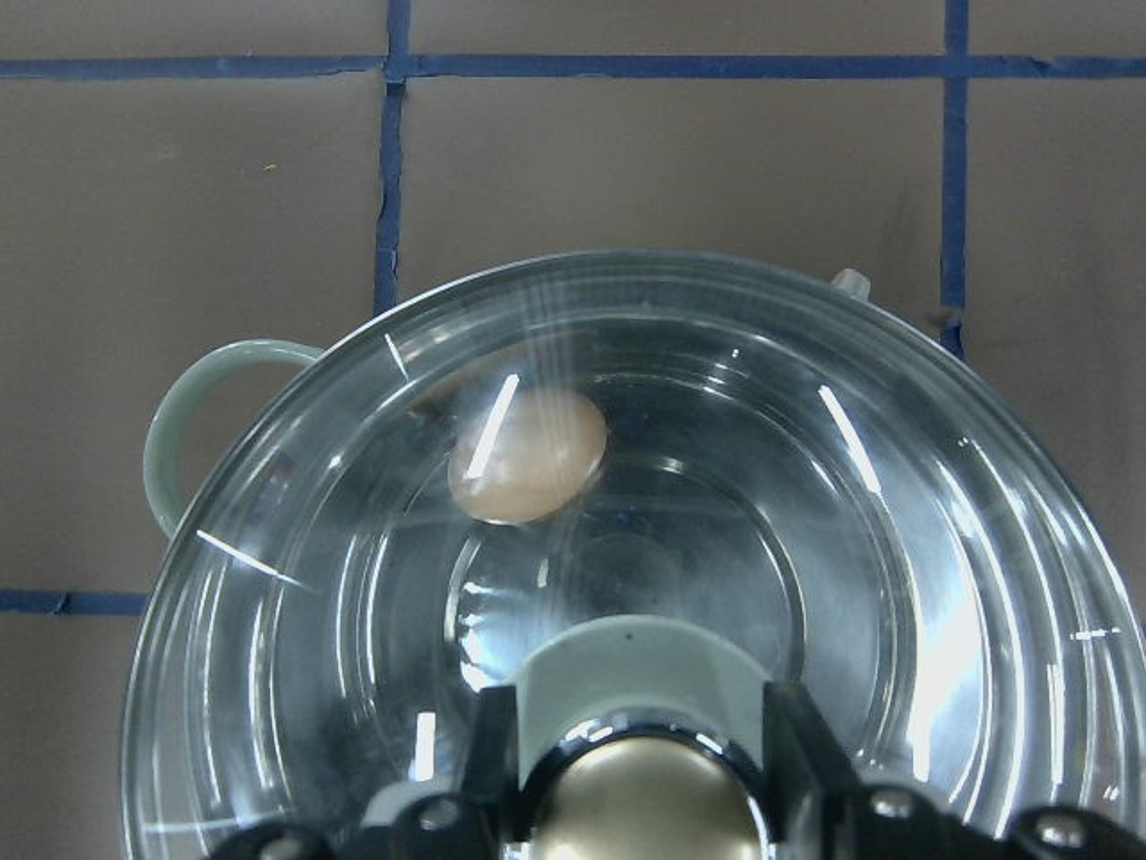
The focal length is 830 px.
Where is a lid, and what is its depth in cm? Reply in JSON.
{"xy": [484, 502], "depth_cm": 29.1}
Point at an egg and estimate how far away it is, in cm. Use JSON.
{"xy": [530, 448], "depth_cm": 28.1}
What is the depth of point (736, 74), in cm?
35.4
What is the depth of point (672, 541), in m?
0.305
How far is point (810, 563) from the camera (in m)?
0.288
